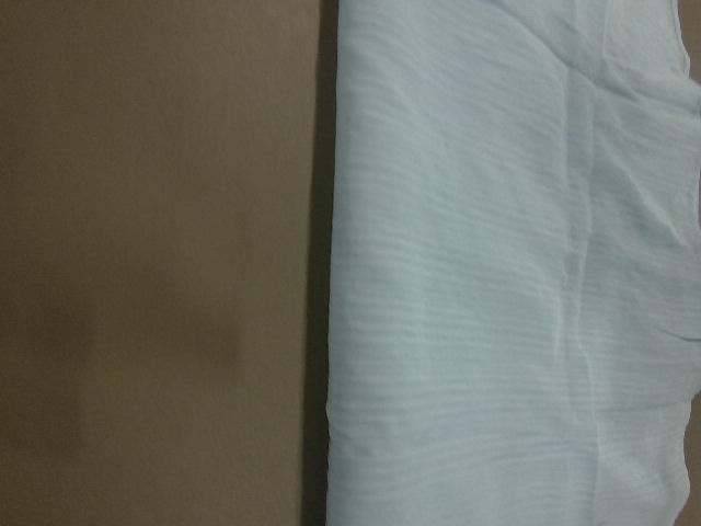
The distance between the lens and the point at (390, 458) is 9 inches.
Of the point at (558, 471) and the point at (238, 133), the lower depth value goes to the point at (238, 133).
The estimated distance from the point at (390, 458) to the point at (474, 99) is 8 inches.
